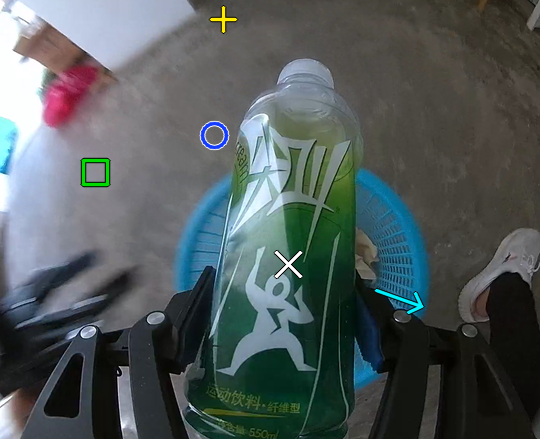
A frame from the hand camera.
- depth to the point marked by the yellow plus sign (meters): 0.591
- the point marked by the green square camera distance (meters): 0.632
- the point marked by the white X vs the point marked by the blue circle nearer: point marked by the white X
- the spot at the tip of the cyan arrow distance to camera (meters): 0.175
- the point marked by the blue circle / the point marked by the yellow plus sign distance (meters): 0.461
